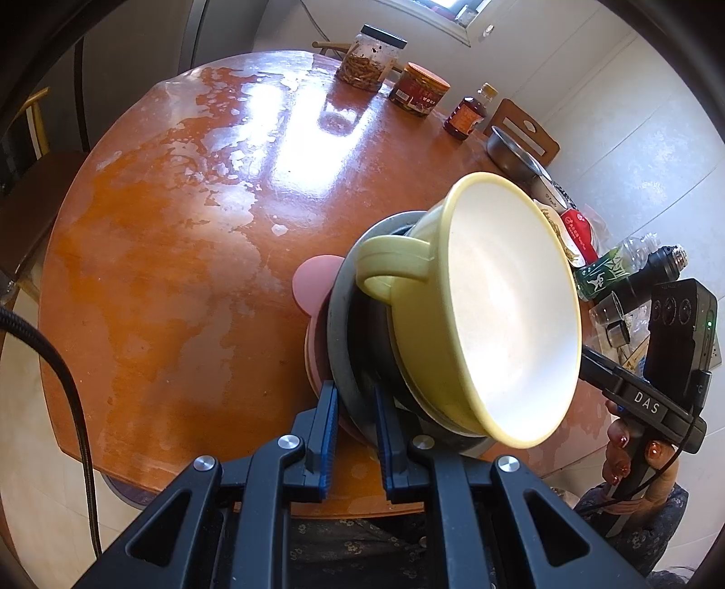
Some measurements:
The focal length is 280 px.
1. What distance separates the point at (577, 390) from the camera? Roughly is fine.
315 mm
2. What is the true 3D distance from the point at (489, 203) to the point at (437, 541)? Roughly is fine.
123 mm
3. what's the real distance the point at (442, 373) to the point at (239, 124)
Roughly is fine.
324 mm
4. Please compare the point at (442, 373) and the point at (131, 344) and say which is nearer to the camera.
The point at (442, 373)
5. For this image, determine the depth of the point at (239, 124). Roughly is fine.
237 mm
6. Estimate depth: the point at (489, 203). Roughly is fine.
105 mm
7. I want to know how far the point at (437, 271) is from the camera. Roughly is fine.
75 mm
